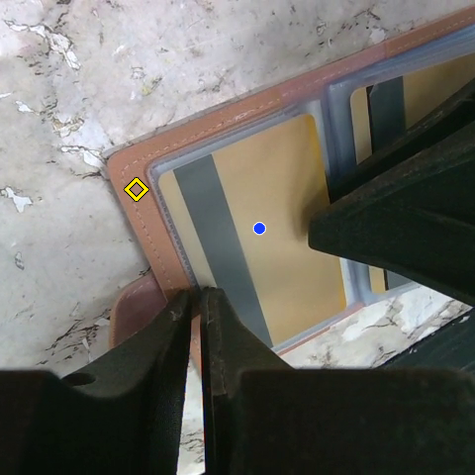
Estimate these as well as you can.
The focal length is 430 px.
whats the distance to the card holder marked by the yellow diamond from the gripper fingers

4.3 cm

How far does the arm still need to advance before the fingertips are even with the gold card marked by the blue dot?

1.7 cm

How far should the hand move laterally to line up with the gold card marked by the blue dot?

Right: 2.2 cm

